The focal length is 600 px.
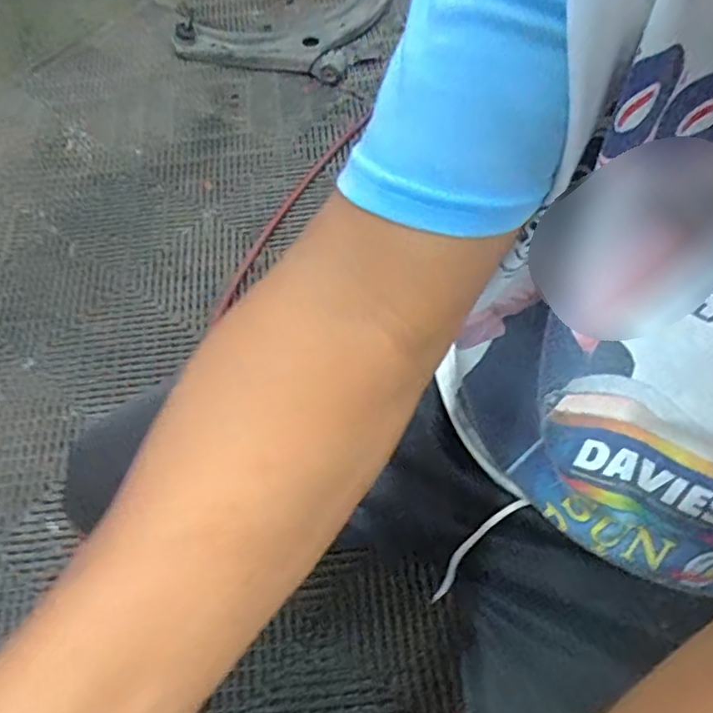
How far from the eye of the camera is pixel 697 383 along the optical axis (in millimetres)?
311

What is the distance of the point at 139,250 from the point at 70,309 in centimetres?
15.4

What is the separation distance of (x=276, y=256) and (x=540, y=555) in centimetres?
75.2

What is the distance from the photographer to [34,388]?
0.917 m

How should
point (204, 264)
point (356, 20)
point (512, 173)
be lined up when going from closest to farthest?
point (512, 173) → point (204, 264) → point (356, 20)

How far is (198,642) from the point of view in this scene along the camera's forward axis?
0.201m

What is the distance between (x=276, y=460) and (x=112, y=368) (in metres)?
0.791

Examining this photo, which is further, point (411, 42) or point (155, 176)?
point (155, 176)

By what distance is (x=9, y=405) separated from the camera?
90.0 cm

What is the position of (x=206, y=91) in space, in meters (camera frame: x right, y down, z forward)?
(-0.313, -0.553, 1.248)

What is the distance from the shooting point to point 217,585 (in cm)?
20.5

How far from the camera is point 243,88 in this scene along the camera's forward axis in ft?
4.068

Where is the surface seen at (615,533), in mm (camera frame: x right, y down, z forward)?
(161, 110, 376)

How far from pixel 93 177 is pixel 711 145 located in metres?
1.157

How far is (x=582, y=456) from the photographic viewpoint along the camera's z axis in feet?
1.191

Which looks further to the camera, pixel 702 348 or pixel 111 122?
pixel 111 122

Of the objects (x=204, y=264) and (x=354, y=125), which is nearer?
(x=204, y=264)

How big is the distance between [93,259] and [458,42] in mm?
952

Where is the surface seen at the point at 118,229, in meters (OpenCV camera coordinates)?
(-0.425, -0.227, 1.066)

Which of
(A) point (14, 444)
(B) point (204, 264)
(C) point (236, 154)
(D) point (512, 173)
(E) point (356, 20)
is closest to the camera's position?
(D) point (512, 173)

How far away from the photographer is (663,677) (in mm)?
262

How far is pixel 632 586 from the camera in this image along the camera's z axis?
400mm

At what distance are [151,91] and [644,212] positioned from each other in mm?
1226
